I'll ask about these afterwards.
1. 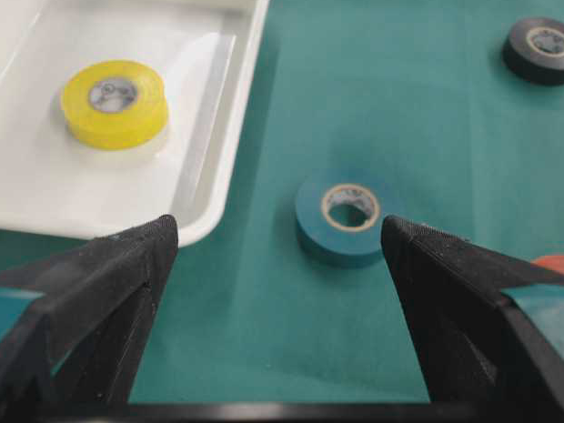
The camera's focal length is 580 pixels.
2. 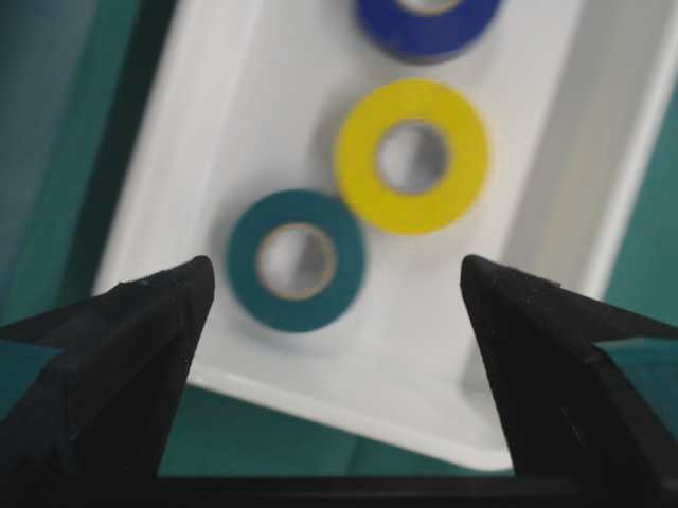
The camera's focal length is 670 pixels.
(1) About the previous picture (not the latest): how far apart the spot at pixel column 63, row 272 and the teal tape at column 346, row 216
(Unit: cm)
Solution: 29.5
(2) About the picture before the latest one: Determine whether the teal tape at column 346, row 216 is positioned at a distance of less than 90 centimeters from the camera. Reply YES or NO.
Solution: YES
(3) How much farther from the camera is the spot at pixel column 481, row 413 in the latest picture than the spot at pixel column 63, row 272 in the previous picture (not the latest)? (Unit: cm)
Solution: 22.9
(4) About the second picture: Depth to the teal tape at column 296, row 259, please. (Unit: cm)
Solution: 35.7
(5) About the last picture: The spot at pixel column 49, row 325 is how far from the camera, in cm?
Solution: 10.9
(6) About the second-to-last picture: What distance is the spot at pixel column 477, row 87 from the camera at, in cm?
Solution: 47.5
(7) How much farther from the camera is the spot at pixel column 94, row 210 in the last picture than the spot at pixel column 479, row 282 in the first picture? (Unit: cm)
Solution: 25.0
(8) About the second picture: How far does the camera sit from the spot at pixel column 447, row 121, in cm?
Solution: 32.7
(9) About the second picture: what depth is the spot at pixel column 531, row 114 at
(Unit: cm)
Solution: 34.5
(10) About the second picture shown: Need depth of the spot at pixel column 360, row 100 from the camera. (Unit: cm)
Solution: 35.2
